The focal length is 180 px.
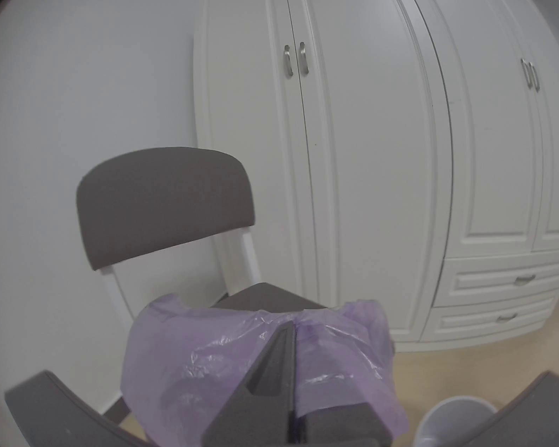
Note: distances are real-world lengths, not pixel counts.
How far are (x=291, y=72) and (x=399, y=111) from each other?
0.316 m

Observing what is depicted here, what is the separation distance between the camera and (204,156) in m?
0.389

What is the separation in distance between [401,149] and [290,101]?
33.0cm

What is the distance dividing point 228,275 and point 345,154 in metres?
0.620

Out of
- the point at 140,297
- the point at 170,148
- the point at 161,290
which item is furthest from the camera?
the point at 161,290

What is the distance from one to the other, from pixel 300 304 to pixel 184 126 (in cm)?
88.3

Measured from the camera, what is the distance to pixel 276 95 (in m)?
0.474

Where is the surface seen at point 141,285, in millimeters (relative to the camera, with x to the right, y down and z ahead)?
(-535, 232, 590)

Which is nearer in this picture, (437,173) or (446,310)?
(437,173)

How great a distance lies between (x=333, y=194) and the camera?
1.620ft

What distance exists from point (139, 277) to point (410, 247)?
93.4 centimetres

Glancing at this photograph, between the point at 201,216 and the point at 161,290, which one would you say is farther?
the point at 161,290

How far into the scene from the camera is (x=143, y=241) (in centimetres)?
30.2

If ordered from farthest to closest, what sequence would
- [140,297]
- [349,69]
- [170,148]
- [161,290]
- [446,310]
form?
[161,290] > [140,297] > [446,310] > [349,69] > [170,148]

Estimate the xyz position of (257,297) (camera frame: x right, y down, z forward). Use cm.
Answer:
(-5.3, 17.6, 41.4)

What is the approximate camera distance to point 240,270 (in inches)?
27.36

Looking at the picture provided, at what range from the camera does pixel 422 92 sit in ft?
1.079

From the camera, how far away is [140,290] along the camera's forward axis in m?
0.583

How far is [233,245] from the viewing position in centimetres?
67.3

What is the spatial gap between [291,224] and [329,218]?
0.117 m

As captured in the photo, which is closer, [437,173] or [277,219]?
[437,173]

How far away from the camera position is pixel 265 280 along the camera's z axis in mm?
663

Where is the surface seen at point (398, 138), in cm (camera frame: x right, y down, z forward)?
(30.1, -22.3, 39.1)
